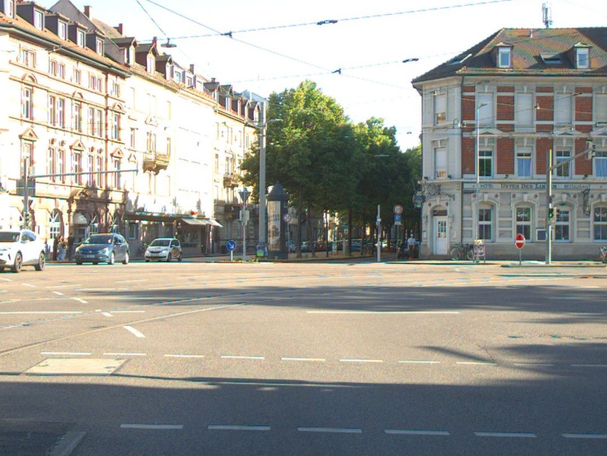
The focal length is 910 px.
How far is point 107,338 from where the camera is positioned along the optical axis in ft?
39.5

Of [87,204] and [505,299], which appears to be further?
[87,204]

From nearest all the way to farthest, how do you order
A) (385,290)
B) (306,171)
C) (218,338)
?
(218,338) → (385,290) → (306,171)

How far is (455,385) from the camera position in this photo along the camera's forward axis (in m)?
9.22

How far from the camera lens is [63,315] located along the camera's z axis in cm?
1552

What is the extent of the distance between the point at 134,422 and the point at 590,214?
55.2 m

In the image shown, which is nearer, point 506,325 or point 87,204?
point 506,325

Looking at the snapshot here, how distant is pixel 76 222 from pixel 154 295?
49317 mm

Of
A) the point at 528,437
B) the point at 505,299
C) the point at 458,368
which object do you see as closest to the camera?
the point at 528,437

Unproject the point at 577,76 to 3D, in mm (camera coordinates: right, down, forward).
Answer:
(17283, -9107, 58063)

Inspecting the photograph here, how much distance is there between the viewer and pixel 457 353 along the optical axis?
11.7 meters

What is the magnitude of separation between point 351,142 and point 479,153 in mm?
13442

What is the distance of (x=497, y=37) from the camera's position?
62425 millimetres

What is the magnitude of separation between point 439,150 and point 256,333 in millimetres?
47824

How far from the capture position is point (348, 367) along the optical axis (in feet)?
33.4

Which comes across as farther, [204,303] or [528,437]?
[204,303]

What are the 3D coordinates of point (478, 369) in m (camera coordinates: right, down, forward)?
(1.96, 1.51, 10.32)

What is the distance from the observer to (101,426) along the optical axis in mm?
6925

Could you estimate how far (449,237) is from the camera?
58572 millimetres

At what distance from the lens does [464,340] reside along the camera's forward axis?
12882 mm

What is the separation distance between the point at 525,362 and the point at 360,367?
7.08ft

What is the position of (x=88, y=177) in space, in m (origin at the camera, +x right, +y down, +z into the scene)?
(-16.68, -3.76, 70.18)

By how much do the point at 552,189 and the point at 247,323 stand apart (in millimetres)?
47405
